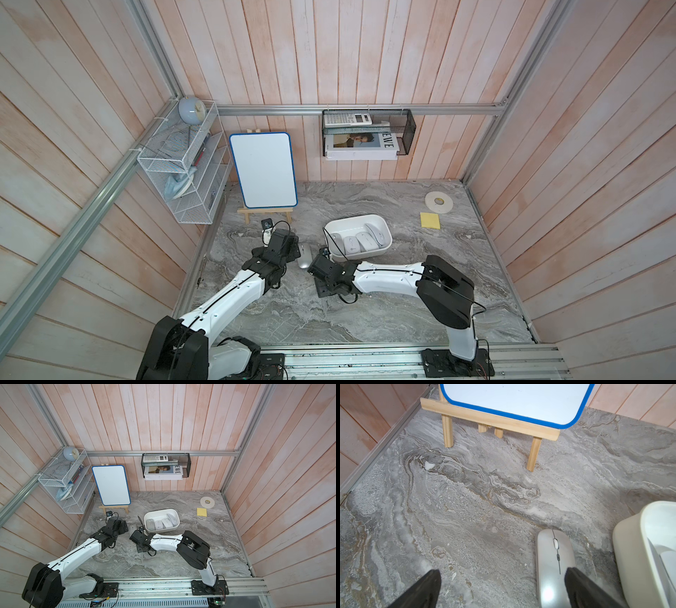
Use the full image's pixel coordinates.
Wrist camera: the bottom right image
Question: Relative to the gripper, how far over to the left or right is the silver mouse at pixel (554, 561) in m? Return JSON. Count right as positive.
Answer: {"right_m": 0.072}

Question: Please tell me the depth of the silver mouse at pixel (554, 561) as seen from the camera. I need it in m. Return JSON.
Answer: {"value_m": 0.184}

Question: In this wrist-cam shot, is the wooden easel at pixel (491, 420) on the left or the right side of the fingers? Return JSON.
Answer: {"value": "left"}

